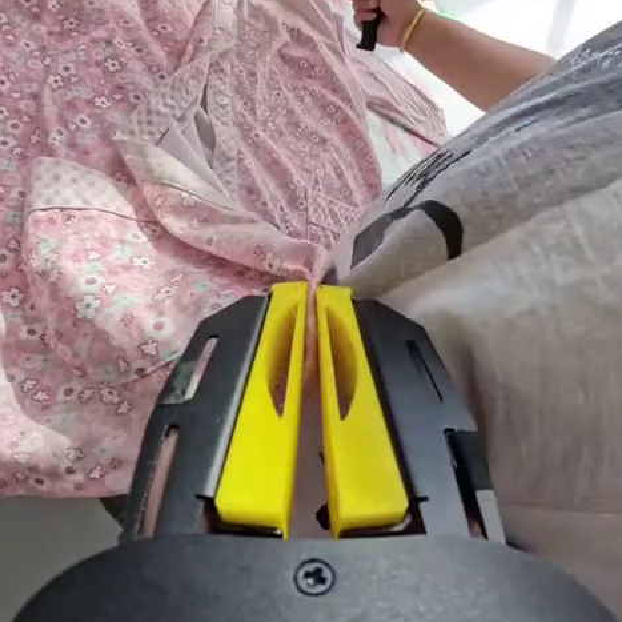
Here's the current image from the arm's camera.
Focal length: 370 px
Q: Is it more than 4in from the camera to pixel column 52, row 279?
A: yes
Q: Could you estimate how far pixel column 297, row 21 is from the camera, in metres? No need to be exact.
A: 0.52
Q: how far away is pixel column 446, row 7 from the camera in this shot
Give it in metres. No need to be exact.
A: 1.70
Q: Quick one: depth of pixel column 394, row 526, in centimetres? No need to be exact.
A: 6
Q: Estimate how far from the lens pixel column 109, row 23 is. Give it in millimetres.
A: 277
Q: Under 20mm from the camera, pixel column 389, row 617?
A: no
